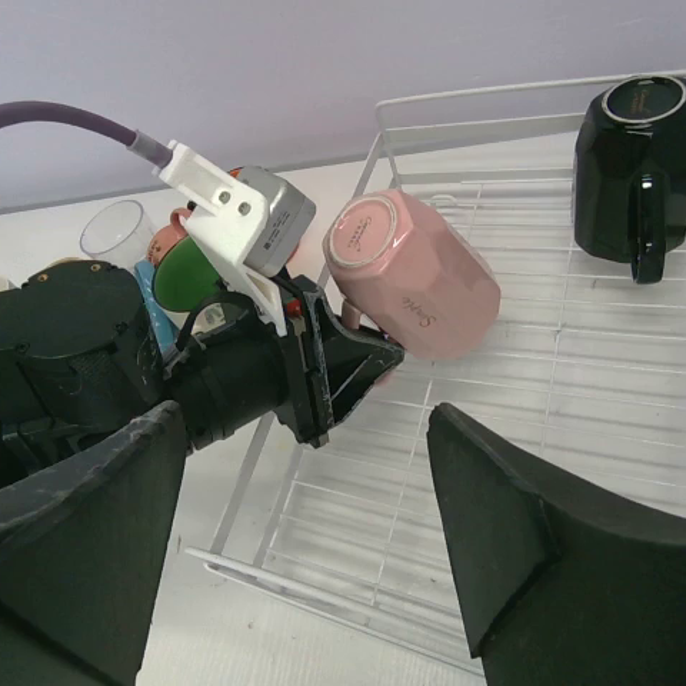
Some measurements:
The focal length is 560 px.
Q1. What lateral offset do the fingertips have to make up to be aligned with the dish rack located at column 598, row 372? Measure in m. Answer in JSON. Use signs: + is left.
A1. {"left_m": -0.220}

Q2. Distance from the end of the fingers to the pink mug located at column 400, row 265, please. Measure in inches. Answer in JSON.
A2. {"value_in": 7.2}

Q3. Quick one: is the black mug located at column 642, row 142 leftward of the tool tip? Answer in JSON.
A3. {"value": false}

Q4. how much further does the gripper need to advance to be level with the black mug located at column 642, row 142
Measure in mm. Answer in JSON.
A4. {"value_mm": 235}

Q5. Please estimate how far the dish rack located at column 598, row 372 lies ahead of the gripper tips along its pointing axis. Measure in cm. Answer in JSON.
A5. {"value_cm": 17.4}

